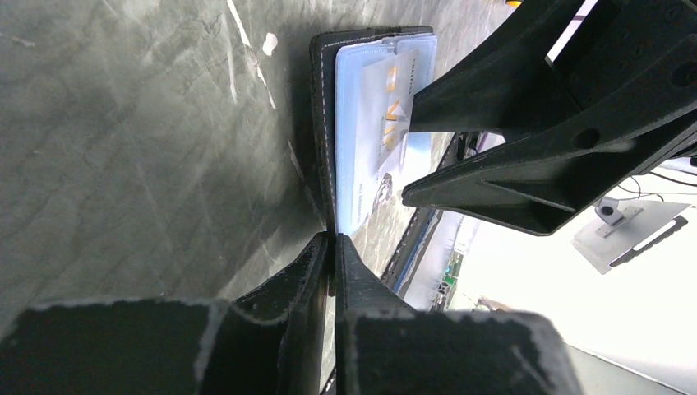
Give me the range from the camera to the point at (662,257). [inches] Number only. 53.2
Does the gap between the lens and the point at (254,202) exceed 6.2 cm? Yes
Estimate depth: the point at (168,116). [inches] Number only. 3.6
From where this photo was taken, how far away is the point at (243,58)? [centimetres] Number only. 10.7
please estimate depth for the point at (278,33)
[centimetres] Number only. 11.6
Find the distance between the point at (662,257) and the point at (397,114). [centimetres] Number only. 168.0
